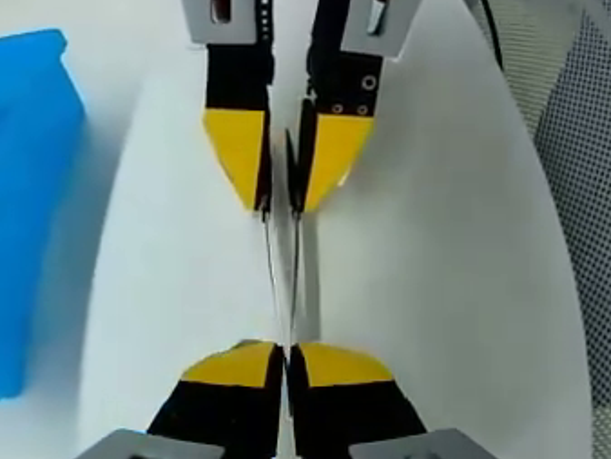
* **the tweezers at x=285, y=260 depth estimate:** 15 cm.
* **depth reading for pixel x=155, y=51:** 20 cm.
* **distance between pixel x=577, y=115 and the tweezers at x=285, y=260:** 22 cm.
